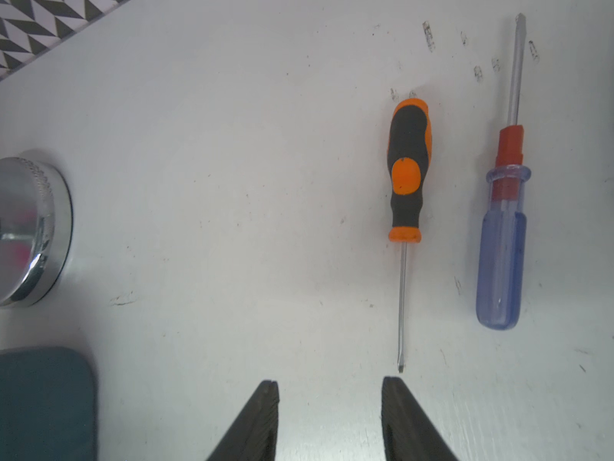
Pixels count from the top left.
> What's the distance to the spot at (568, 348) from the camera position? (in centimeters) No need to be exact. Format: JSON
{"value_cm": 13}
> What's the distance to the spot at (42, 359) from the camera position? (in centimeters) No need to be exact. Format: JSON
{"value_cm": 21}
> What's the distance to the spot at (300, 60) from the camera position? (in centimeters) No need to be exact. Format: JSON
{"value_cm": 21}
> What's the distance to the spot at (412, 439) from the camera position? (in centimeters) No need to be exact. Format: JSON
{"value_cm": 6}
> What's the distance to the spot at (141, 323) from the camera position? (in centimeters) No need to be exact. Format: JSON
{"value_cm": 22}
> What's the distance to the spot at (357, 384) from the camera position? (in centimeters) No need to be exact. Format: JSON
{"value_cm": 16}
